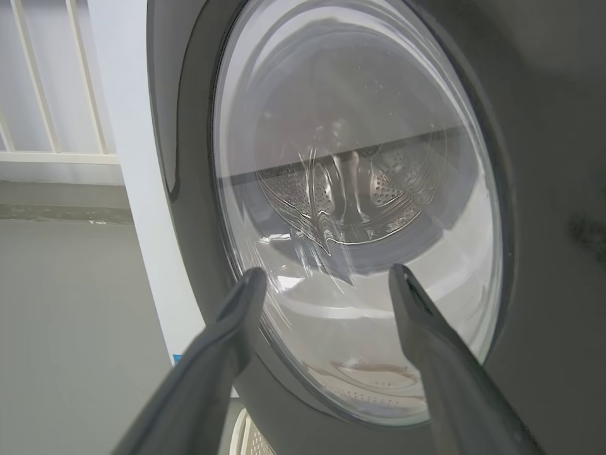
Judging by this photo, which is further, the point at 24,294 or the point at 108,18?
the point at 24,294

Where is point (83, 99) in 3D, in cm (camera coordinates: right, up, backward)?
(-77.6, 45.4, -115.3)

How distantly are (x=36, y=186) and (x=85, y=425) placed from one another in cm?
117.7

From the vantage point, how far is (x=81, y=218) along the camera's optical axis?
3.983 ft

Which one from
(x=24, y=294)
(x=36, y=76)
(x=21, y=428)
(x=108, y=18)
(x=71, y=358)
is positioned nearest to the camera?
(x=108, y=18)

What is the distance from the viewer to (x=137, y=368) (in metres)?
0.664

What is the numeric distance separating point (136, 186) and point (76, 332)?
543mm

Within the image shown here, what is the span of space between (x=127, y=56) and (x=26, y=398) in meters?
0.646

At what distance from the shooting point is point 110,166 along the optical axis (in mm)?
1308

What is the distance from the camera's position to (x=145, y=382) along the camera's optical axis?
0.626 meters

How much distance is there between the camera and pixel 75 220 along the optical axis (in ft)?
4.003

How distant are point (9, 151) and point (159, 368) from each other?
3.747ft

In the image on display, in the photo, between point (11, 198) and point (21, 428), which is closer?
point (21, 428)

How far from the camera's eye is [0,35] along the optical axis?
41.15 inches

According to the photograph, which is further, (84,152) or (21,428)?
(84,152)

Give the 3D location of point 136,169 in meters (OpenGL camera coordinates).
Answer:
(-0.201, 0.070, -0.395)

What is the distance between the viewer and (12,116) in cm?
117.4

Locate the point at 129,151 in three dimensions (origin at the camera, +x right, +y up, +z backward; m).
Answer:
(-0.204, 0.089, -0.385)

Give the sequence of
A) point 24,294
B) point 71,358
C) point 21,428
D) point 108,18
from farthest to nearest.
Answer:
point 24,294
point 71,358
point 21,428
point 108,18

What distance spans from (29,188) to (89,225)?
1.216 feet

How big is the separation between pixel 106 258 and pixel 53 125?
0.589 m

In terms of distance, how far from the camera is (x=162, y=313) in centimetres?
49.8

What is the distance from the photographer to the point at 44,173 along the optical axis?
1.329 m
